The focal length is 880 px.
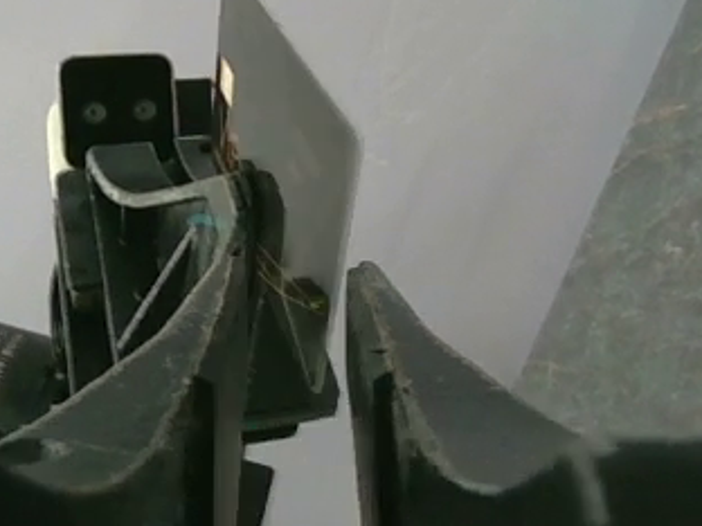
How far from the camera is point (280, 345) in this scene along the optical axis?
218 millimetres

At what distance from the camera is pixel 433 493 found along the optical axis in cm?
7.1

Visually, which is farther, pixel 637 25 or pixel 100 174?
pixel 637 25

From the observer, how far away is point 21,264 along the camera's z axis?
0.707m

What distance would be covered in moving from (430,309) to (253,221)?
596mm

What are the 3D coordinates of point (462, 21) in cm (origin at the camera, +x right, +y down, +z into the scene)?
(9.3, -20.3, 73.0)

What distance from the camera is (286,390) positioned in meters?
0.234

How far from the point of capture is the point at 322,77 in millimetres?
721

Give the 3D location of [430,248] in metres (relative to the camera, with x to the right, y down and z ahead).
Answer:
(0.067, -0.014, 0.761)

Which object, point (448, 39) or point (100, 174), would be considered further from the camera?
point (448, 39)

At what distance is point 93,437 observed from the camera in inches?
3.17

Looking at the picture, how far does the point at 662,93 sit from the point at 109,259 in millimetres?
529

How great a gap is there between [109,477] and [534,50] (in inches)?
28.62

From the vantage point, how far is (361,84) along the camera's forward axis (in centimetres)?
72.7

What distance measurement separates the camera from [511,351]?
788mm

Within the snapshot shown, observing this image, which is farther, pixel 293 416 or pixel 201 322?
pixel 293 416

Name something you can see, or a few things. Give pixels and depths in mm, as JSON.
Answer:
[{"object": "card", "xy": [293, 120], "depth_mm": 162}]

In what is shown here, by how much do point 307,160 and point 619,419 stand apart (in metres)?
0.456
